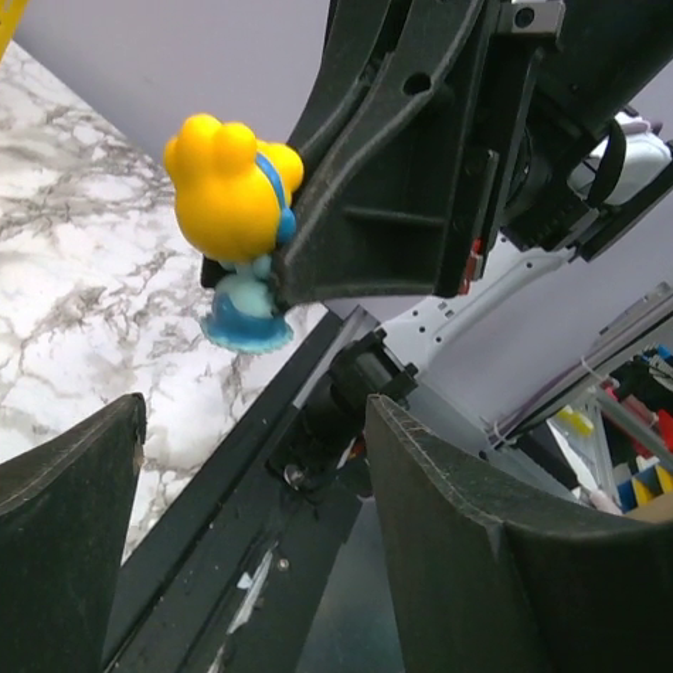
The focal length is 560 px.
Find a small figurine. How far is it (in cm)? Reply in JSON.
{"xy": [237, 180], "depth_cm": 12.1}
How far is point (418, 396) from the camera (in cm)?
82.5
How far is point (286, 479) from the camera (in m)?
0.566
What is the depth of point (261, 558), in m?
0.494
